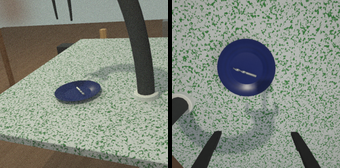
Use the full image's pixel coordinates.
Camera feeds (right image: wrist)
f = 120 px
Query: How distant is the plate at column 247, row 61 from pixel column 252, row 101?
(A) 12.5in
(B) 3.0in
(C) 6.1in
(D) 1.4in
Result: C
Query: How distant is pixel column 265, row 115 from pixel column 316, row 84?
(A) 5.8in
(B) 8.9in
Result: B
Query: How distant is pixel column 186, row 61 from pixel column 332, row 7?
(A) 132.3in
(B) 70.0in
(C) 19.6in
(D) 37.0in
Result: C
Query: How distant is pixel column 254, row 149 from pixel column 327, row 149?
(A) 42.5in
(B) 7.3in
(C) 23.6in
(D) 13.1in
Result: D
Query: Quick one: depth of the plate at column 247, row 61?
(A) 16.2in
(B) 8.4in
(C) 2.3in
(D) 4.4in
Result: A
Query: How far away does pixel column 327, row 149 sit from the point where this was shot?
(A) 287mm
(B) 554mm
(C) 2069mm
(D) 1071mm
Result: B
